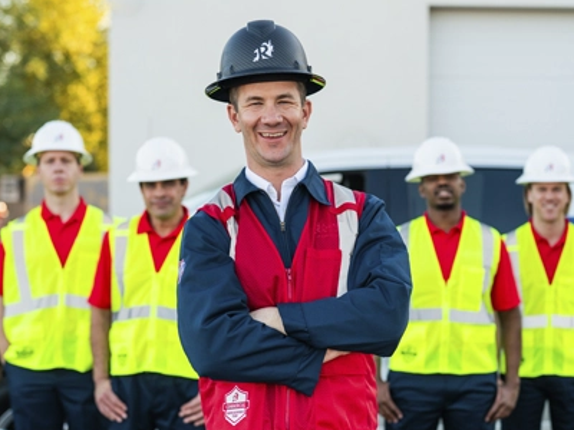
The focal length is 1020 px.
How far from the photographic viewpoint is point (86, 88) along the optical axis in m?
41.0

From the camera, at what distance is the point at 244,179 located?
10.3 feet

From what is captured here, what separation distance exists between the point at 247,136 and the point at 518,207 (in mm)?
3601

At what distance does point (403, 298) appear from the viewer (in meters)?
3.07

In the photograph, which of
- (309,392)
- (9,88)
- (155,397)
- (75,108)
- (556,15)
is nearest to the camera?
(309,392)

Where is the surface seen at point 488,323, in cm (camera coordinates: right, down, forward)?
(101, 54, 512)

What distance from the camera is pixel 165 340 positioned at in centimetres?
517

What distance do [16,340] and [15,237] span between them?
55cm

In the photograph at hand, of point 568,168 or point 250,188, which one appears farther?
point 568,168

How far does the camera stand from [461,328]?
5091 mm

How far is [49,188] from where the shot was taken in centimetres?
558

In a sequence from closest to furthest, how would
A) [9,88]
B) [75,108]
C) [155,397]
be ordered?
[155,397]
[9,88]
[75,108]

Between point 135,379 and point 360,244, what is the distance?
2.37m

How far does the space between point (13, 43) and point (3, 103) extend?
8965 mm

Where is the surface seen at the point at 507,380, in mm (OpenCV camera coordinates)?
(1108, 834, 5145)

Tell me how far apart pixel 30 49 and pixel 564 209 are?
38149mm

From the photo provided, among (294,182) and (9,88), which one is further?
(9,88)

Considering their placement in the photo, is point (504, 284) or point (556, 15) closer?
point (504, 284)

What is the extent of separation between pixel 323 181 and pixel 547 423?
390 centimetres

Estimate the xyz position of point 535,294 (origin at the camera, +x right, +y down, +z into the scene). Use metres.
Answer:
(1.34, 0.43, 5.49)

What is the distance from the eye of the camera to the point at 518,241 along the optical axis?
5.55 m

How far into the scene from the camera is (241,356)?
293cm

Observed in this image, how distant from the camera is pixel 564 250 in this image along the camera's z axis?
5.46 metres
